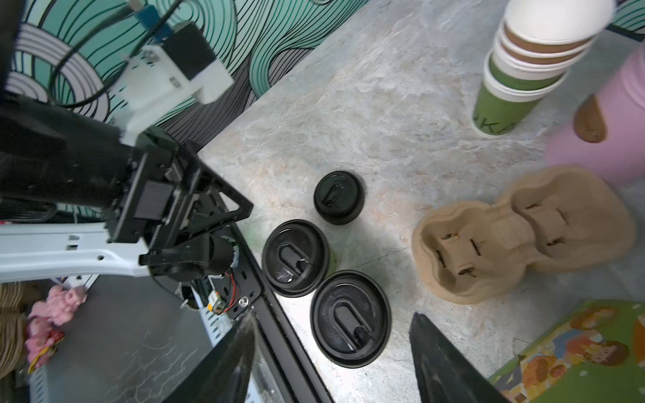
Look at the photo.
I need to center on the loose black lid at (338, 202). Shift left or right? right
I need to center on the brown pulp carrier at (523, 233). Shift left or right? right
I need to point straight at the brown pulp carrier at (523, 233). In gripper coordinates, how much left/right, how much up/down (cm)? 21.7 cm to the right, then 6.0 cm down
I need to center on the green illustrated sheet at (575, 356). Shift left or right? right
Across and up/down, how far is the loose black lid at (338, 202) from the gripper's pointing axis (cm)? 1.6 cm to the right, then 8.7 cm down
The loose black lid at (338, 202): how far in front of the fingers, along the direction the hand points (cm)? 27.0 cm
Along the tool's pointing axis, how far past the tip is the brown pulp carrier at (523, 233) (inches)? 5.8 in
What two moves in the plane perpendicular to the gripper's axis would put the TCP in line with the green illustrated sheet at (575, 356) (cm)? 23.5 cm to the right, then 13.7 cm down
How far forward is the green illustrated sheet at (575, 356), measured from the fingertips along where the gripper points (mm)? 66 mm
